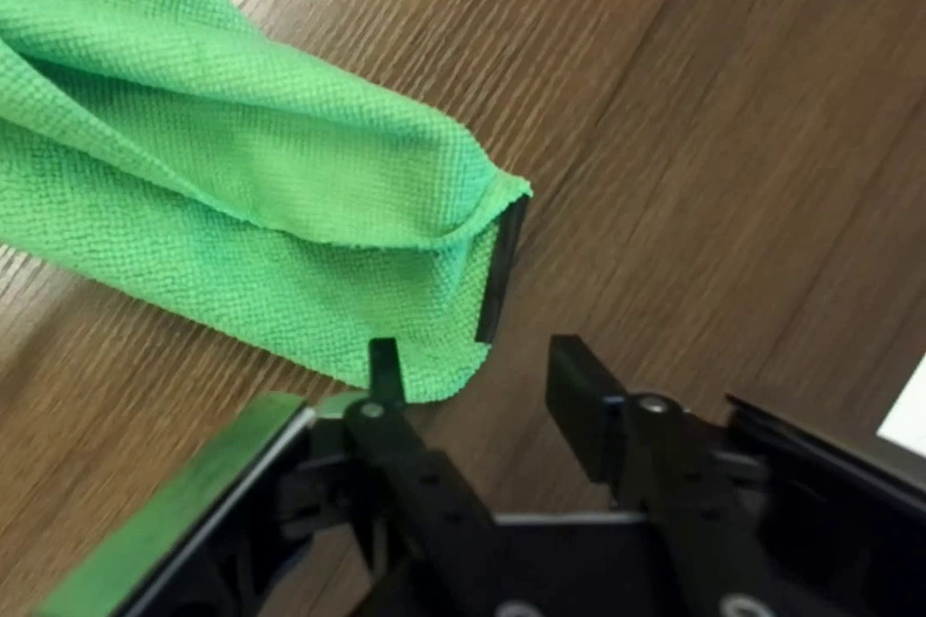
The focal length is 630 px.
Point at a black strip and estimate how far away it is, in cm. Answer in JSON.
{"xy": [512, 217], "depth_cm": 18.2}
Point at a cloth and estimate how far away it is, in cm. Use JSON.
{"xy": [108, 131], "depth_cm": 14.5}
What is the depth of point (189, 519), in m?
0.090
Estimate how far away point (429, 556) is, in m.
0.085
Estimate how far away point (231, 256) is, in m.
0.173
